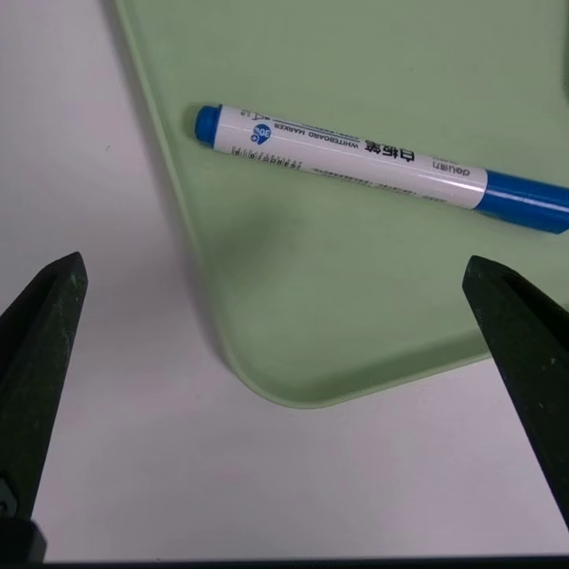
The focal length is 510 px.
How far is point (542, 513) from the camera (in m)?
0.223
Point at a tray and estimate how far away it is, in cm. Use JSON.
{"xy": [331, 258], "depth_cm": 20.1}
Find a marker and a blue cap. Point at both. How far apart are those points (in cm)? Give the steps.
Marker: pixel (243, 133), depth ≈ 17.8 cm
Blue cap: pixel (535, 204), depth ≈ 18.6 cm
Difference in the image plane ≈ 11.0 cm
Depth difference = 18.6 - 17.8 = 0.8 cm
Distance = √(difference in the image plane² + depth difference²) = √(11.0² + 0.8²) = 11.0 cm
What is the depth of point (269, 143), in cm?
17.9
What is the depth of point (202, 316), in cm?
20.5
